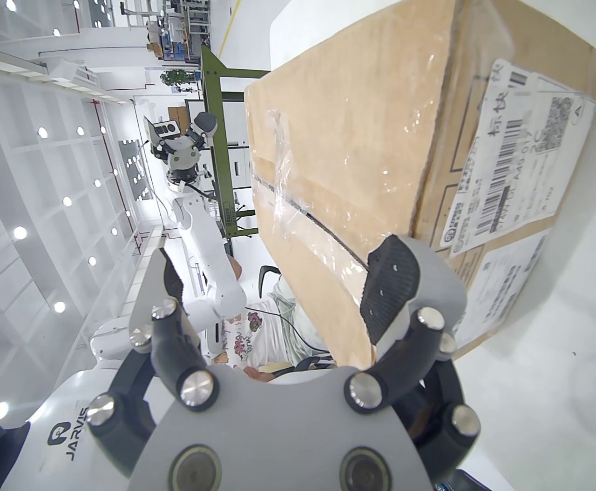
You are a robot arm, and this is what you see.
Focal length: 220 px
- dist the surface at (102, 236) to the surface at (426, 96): 7.13 m
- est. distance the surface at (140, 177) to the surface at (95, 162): 1.08 m
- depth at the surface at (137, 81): 5.55 m
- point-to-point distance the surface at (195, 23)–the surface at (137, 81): 2.26 m
